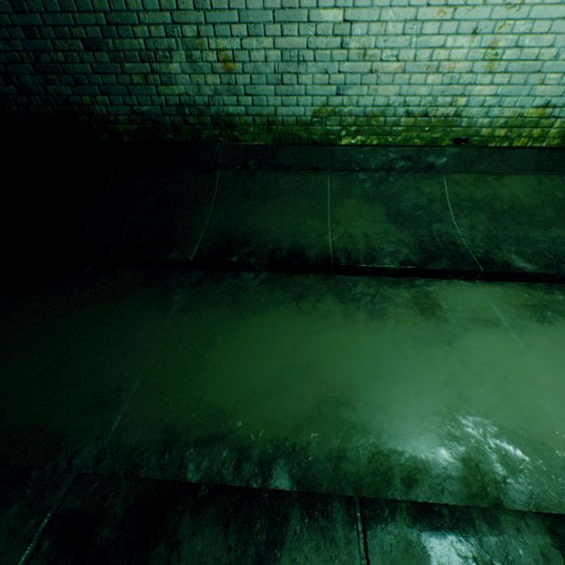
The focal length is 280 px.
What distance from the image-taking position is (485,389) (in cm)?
170

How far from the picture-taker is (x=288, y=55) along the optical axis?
2705 millimetres

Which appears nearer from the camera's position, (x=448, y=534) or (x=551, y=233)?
(x=448, y=534)

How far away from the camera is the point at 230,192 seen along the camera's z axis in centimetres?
315

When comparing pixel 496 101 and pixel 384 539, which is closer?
pixel 384 539

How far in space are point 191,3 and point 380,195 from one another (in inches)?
97.8

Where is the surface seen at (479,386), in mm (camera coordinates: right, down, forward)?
(1197, 629, 1714)

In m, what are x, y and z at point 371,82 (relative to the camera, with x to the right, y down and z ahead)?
(0.88, -1.98, 2.80)

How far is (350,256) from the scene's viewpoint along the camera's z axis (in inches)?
99.7

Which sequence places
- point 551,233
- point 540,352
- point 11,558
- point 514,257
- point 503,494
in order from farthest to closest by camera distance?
point 551,233
point 514,257
point 540,352
point 503,494
point 11,558

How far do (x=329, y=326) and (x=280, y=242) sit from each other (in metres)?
1.01

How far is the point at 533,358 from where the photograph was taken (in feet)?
6.10

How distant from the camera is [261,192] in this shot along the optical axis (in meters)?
3.13

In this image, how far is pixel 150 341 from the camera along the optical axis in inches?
78.3

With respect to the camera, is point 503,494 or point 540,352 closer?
point 503,494

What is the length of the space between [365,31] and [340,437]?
3.30 meters

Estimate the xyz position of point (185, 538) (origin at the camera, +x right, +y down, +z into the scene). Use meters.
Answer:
(-0.37, 0.99, 1.09)

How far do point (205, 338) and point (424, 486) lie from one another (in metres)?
1.50

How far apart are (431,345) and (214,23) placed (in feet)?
10.9

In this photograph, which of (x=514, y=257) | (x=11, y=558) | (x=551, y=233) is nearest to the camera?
(x=11, y=558)

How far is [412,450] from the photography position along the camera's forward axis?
4.75 ft

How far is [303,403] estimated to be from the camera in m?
1.64

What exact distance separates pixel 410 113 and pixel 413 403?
284 centimetres
